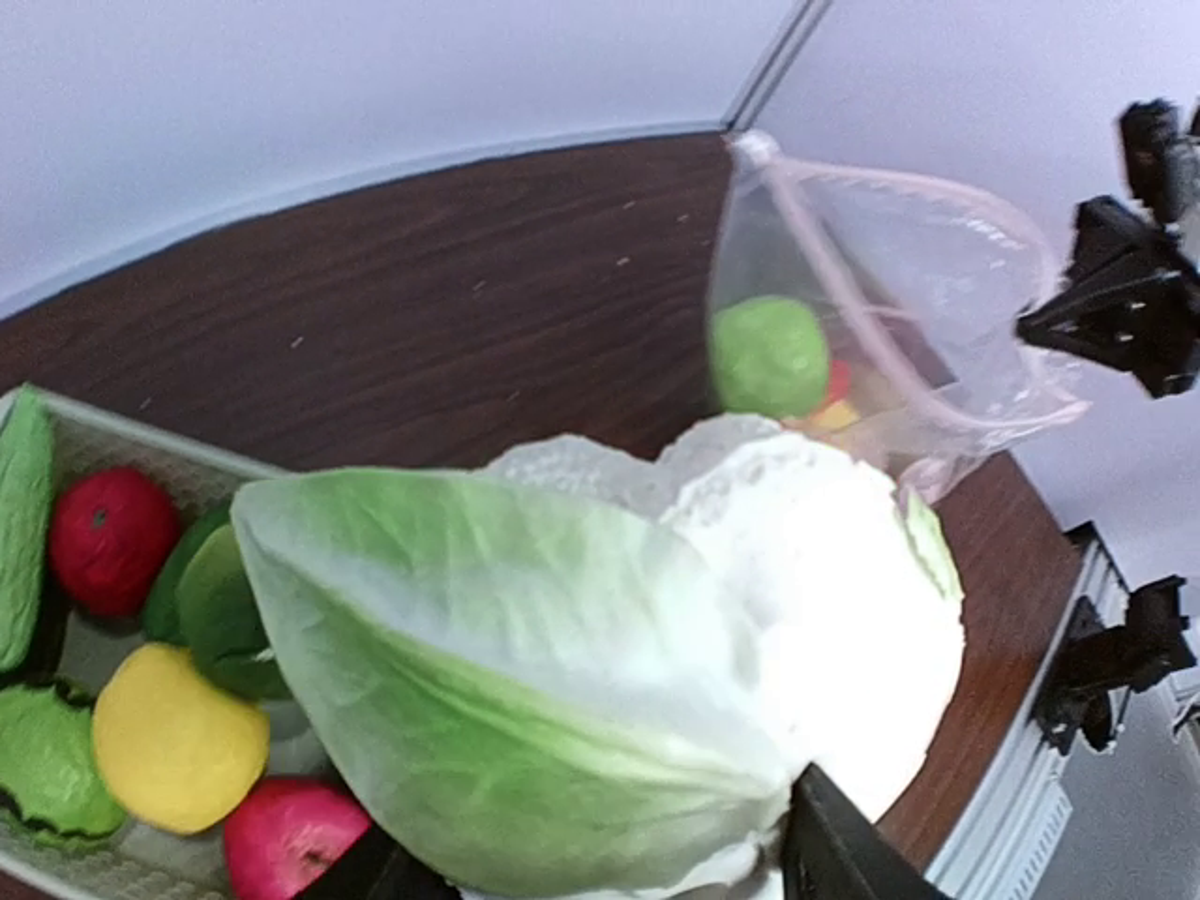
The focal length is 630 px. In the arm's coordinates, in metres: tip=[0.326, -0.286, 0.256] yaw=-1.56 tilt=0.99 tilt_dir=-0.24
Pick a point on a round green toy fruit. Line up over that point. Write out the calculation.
Round green toy fruit: at (218, 610)
Where the gripper would land: (622, 794)
Error right in the image ≈ -0.106 m
Error up in the image ≈ 0.050 m
Image right, in the arm's axes = (cos(yaw), sin(yaw)) = (cos(-1.56), sin(-1.56)) = (0.011, -1.000)
Image up, in the arm's axes = (-sin(yaw), cos(yaw)) = (1.000, 0.011)
Move = error right · image right + error up · image up = -0.106 · (0.011, -1.000) + 0.050 · (1.000, 0.011) = (0.049, 0.107) m
Target = tip + move = (0.326, -0.286) + (0.049, 0.107) = (0.375, -0.179) m
Length of the move = √(0.049² + 0.107²) = 0.118 m
Already lined up (within 0.02 m)? 0.118 ≥ 0.02, so no
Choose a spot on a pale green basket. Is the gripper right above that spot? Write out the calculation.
Pale green basket: at (147, 863)
Where the gripper would land: (622, 794)
Error right in the image ≈ -0.161 m
Error up in the image ≈ -0.067 m
Image right, in the arm's axes = (cos(yaw), sin(yaw)) = (cos(-1.56), sin(-1.56)) = (0.011, -1.000)
Image up, in the arm's axes = (-sin(yaw), cos(yaw)) = (1.000, 0.011)
Move = error right · image right + error up · image up = -0.161 · (0.011, -1.000) + (-0.067) · (1.000, 0.011) = (-0.069, 0.160) m
Target = tip + move = (0.326, -0.286) + (-0.069, 0.160) = (0.257, -0.126) m
Length of the move = √((-0.069)² + 0.160²) = 0.174 m
Lined up (within 0.02 m)? 0.174 ≥ 0.02, so no
